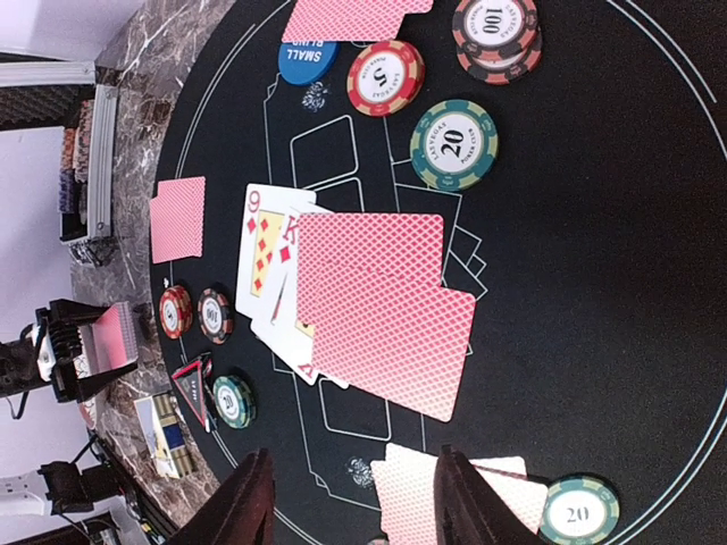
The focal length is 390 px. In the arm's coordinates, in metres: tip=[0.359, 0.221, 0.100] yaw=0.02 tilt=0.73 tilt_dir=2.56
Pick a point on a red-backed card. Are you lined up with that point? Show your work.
Red-backed card: at (392, 335)
Spot straight below the gripper: (472, 378)
Error right in the image ≈ -0.042 m
Error up in the image ≈ 0.016 m
Image right, in the arm's axes = (cos(yaw), sin(yaw)) = (cos(0.02), sin(0.02)) = (1.000, 0.020)
Image up, in the arm's axes = (-sin(yaw), cos(yaw)) = (-0.020, 1.000)
Move = error right × image right + error up × image up = -0.042 × (1.000, 0.020) + 0.016 × (-0.020, 1.000) = (-0.042, 0.015) m
New position = tip + move = (0.359, 0.221) + (-0.042, 0.015) = (0.317, 0.236) m
Distance to move = √((-0.042)² + 0.015²) = 0.045 m
Lined up (within 0.02 m)? 0.045 ≥ 0.02, so no
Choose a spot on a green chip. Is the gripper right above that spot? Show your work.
Green chip: at (452, 147)
Spot straight below the gripper: (472, 378)
Error right in the image ≈ -0.007 m
Error up in the image ≈ 0.101 m
Image right, in the arm's axes = (cos(yaw), sin(yaw)) = (cos(0.02), sin(0.02)) = (1.000, 0.020)
Image up, in the arm's axes = (-sin(yaw), cos(yaw)) = (-0.020, 1.000)
Move = error right × image right + error up × image up = -0.007 × (1.000, 0.020) + 0.101 × (-0.020, 1.000) = (-0.009, 0.101) m
New position = tip + move = (0.359, 0.221) + (-0.009, 0.101) = (0.350, 0.322) m
Distance to move = √((-0.009)² + 0.101²) = 0.101 m
Lined up (within 0.02 m)? 0.101 ≥ 0.02, so no
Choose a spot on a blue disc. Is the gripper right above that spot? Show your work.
Blue disc: at (303, 61)
Spot straight below the gripper: (472, 378)
Error right in the image ≈ -0.097 m
Error up in the image ≈ 0.171 m
Image right, in the arm's axes = (cos(yaw), sin(yaw)) = (cos(0.02), sin(0.02)) = (1.000, 0.020)
Image up, in the arm's axes = (-sin(yaw), cos(yaw)) = (-0.020, 1.000)
Move = error right × image right + error up × image up = -0.097 × (1.000, 0.020) + 0.171 × (-0.020, 1.000) = (-0.100, 0.169) m
New position = tip + move = (0.359, 0.221) + (-0.100, 0.169) = (0.259, 0.390) m
Distance to move = √((-0.100)² + 0.169²) = 0.196 m
Lined up (within 0.02 m)? 0.196 ≥ 0.02, so no
